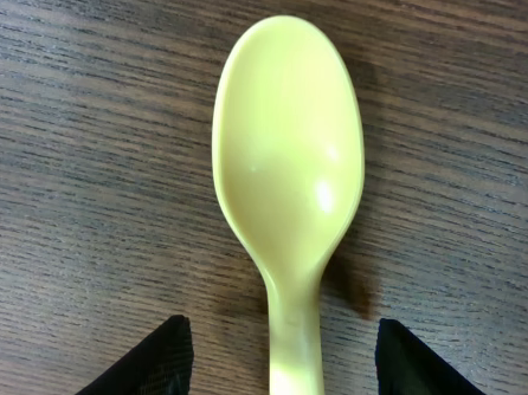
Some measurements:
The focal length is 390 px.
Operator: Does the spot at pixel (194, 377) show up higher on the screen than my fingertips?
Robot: no
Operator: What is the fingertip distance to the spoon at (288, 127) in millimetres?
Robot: 51 mm
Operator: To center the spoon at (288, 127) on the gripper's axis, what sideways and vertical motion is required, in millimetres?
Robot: 1 mm right, then 50 mm up
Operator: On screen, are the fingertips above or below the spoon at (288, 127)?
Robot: below
